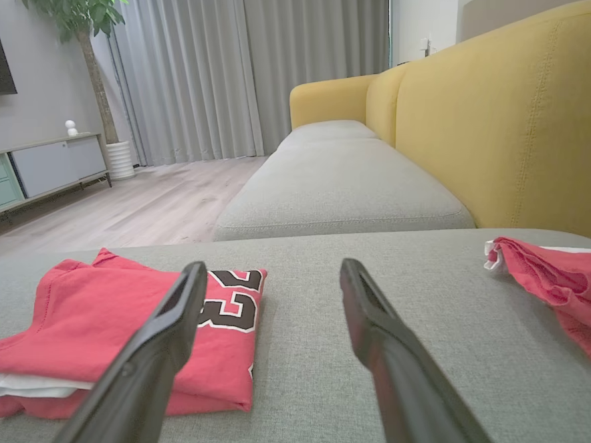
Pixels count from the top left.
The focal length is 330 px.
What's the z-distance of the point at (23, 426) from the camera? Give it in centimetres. 20.9
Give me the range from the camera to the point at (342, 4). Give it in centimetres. 335.7
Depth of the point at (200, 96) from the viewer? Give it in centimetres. 372.8
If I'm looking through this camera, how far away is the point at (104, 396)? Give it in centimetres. 5.8
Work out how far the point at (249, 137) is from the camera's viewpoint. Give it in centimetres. 381.7
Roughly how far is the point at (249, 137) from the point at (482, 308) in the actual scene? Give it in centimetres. 373.4
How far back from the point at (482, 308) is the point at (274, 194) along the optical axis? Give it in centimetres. 49.3
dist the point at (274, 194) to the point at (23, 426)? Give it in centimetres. 63.9
